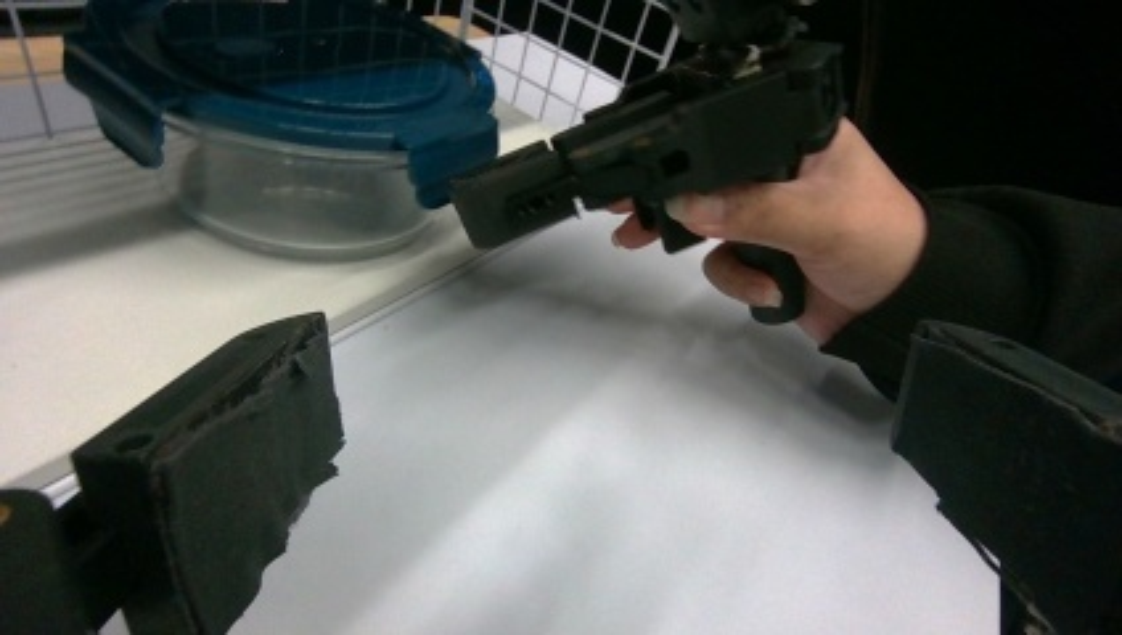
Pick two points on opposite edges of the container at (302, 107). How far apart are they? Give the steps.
Actual span ≈ 13.7 cm
Edges: (101, 129), (496, 129)
Span in pixels = 496 - 101 = 395 px
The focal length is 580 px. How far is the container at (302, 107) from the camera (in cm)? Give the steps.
Depth = focal length * actual span / span in pixels = 580 * 13.7 / 395 = 20.1 cm
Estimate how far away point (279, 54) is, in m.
0.218
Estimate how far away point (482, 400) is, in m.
0.231
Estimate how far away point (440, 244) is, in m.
0.276
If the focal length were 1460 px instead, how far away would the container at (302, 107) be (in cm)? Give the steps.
Depth = focal length * actual span / span in pixels = 1460 * 13.7 / 395 = 50.6 cm
